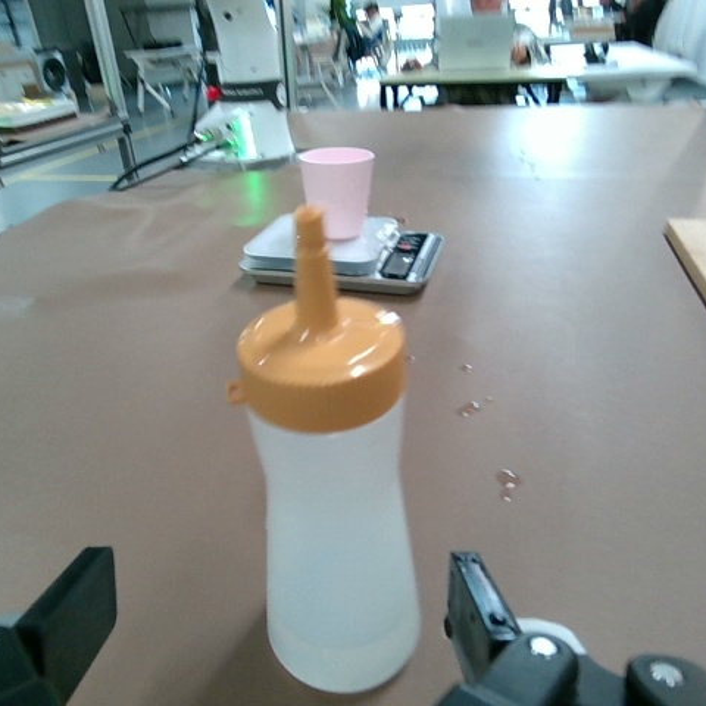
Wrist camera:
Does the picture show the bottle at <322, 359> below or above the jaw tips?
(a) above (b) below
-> (a)
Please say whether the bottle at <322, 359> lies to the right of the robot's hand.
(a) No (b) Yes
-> (b)
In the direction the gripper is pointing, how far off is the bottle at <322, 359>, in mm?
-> 8 millimeters
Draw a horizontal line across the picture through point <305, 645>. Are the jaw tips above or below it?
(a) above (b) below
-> (a)
